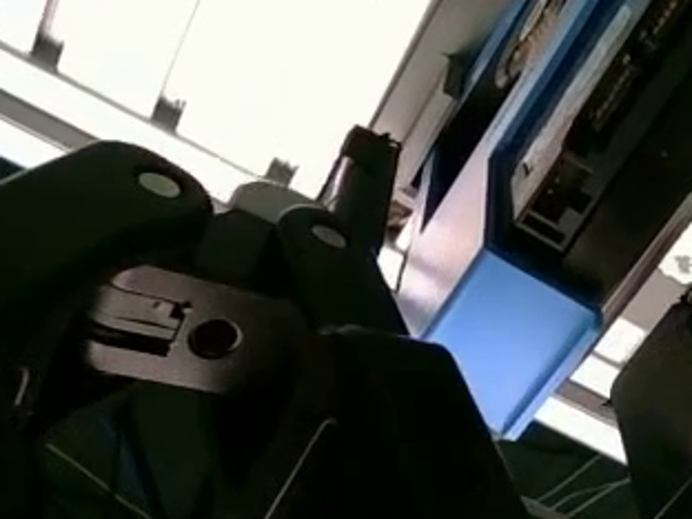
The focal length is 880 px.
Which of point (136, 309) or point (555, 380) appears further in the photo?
point (555, 380)

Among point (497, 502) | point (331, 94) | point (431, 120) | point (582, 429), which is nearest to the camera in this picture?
point (497, 502)

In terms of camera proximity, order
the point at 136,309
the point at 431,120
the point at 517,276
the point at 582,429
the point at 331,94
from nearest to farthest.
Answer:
the point at 136,309
the point at 517,276
the point at 431,120
the point at 331,94
the point at 582,429

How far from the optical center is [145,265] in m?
0.097

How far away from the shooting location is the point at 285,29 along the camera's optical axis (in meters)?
0.275

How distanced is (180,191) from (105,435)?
1.352m

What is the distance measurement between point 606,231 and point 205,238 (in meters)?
0.057

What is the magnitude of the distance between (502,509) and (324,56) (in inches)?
8.62

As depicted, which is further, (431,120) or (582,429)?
(582,429)

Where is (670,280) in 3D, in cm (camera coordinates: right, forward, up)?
(10.6, 27.5, -0.7)

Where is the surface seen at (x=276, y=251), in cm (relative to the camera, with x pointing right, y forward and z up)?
(-0.8, 10.9, 0.1)

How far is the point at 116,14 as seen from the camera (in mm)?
281

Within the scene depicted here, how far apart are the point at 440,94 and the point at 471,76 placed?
0.037 ft

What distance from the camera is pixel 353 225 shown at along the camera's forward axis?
0.124 m

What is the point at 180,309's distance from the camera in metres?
0.099

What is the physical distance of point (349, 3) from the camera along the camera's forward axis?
0.269 metres

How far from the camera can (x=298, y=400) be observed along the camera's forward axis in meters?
0.096

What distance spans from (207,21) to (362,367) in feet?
0.695

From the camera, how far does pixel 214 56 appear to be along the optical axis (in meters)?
0.282

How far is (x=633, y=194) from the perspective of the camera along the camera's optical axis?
0.397ft

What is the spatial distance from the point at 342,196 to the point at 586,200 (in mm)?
36

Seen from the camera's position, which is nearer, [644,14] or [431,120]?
[644,14]

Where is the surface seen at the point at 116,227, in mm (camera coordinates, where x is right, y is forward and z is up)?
(-23, 94, 3)
